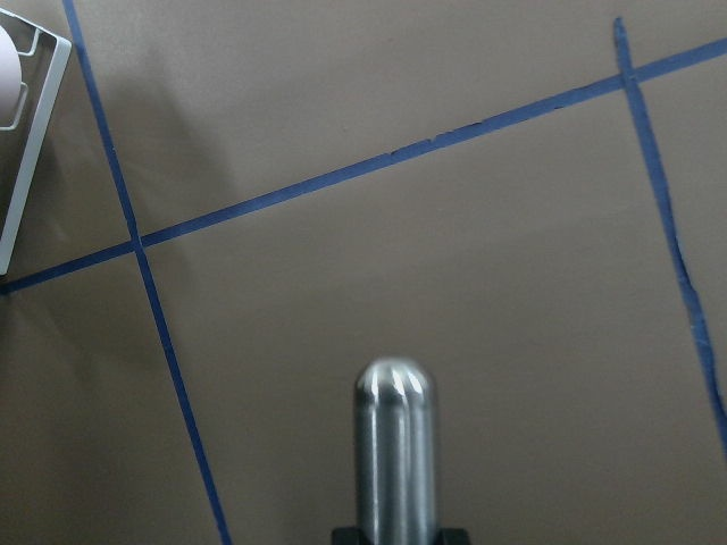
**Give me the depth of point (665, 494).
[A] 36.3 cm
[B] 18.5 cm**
[A] 36.3 cm

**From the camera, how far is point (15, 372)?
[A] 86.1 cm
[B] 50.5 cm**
[B] 50.5 cm

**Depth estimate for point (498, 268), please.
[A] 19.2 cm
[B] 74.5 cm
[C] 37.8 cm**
[C] 37.8 cm

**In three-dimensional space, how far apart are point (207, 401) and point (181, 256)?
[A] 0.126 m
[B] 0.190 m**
[A] 0.126 m

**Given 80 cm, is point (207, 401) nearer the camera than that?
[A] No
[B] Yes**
[B] Yes

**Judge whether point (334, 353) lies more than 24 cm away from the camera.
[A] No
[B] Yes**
[B] Yes

